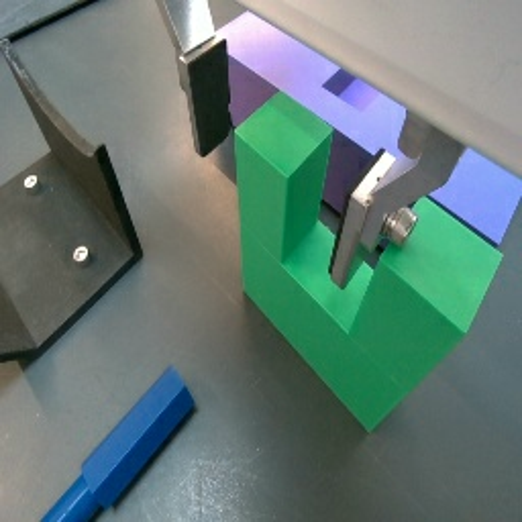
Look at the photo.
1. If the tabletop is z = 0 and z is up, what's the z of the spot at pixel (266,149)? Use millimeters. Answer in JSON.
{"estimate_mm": 99}
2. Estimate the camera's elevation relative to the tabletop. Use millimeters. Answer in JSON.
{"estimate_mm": 186}
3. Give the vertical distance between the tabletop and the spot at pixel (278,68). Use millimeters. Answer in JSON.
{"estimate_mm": 54}
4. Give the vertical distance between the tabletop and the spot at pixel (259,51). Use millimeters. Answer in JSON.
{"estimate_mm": 54}
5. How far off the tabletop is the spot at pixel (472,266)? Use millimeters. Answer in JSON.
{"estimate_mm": 100}
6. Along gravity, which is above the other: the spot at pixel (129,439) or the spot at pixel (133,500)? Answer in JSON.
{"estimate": "spot at pixel (129,439)"}
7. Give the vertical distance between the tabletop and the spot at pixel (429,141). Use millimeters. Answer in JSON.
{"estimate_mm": 132}
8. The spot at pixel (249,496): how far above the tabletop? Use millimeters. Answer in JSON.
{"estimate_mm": 0}
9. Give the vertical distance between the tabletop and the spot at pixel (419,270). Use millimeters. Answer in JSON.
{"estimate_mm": 99}
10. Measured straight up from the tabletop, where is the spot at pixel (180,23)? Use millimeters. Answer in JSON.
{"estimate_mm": 123}
